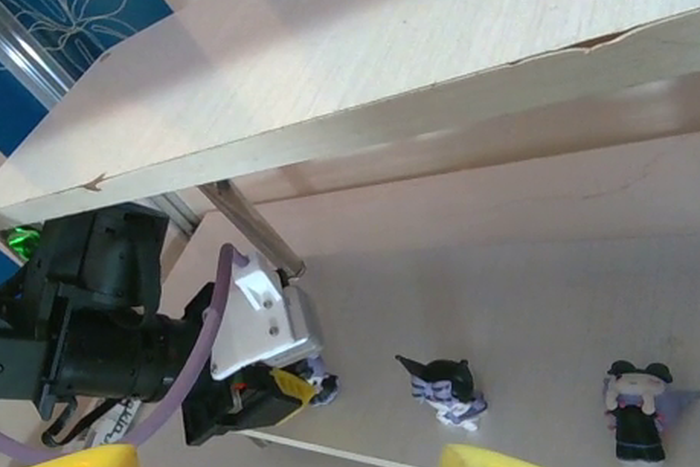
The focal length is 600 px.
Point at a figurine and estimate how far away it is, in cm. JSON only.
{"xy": [441, 382], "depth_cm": 38.3}
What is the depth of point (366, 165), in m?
0.773
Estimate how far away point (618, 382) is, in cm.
33.6
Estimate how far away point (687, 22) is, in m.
0.126
